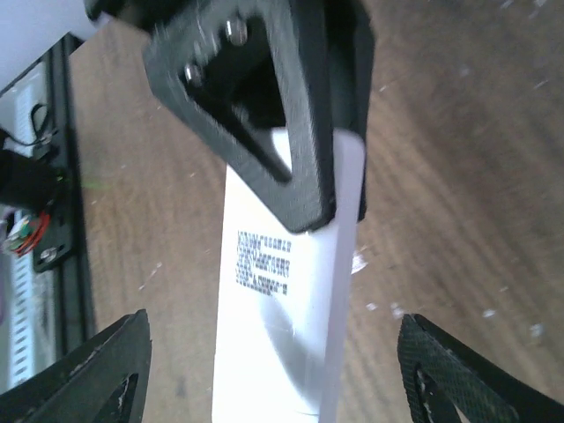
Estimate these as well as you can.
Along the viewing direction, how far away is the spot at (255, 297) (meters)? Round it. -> Maybe 0.12 m.
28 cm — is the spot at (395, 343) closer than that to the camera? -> Yep.
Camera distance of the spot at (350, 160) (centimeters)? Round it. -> Around 11 cm.
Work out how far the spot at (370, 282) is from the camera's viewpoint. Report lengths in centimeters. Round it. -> Roughly 24 cm from the viewpoint.
